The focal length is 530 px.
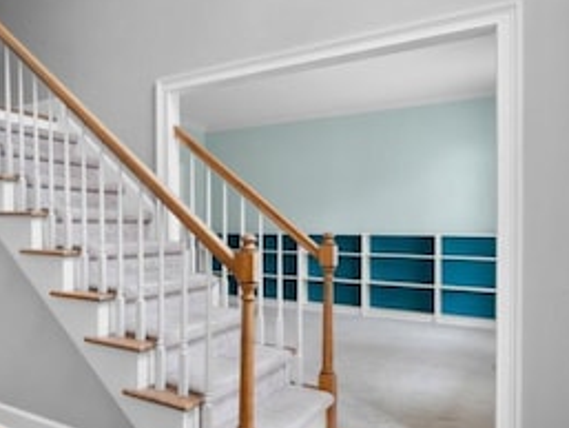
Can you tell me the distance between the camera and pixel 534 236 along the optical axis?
8.63 feet

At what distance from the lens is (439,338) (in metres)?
6.07

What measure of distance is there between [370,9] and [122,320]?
1909 mm

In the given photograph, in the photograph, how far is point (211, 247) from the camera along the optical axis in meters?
2.03

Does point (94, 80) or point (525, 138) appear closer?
point (525, 138)

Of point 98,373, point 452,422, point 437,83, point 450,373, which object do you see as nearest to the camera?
point 98,373

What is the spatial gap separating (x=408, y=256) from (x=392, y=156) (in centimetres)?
129

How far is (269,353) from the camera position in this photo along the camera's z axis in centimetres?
286

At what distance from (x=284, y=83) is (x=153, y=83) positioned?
2671 millimetres

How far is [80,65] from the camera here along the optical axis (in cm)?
348

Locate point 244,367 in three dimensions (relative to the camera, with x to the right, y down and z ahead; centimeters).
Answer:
(-18, 58, 204)

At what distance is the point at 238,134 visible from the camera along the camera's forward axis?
8.38 meters

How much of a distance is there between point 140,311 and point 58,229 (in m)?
0.82

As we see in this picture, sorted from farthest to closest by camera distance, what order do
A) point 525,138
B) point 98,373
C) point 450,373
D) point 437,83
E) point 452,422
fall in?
1. point 437,83
2. point 450,373
3. point 452,422
4. point 525,138
5. point 98,373

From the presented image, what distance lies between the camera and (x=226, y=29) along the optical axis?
312 centimetres

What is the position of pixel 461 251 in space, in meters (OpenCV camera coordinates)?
(1.89, 0.46, 7.26)

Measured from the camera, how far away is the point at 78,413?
2.30 m

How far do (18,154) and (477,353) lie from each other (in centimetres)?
425

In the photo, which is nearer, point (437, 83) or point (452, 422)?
point (452, 422)

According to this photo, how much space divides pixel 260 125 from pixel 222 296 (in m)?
4.97

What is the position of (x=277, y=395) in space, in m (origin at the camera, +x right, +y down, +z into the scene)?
(-0.08, 0.92, 2.78)

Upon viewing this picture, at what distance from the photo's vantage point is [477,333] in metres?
6.48

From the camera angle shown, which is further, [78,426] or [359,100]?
[359,100]
